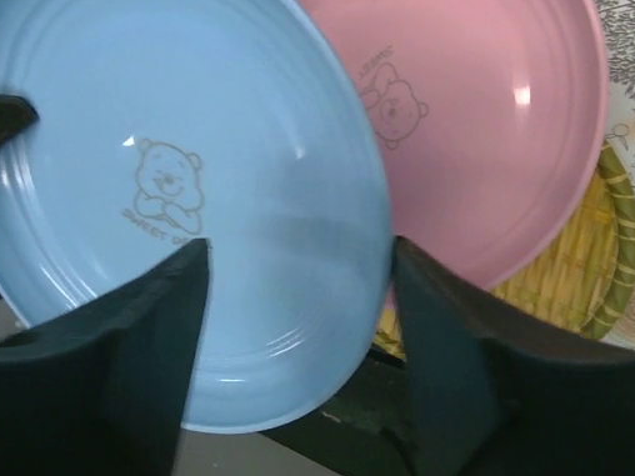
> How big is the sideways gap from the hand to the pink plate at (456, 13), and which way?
right: 7.1 cm
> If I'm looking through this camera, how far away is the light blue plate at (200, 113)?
17.9 cm
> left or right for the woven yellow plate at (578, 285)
right
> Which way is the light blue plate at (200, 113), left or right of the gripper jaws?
left
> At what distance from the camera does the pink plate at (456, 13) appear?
22.7 cm
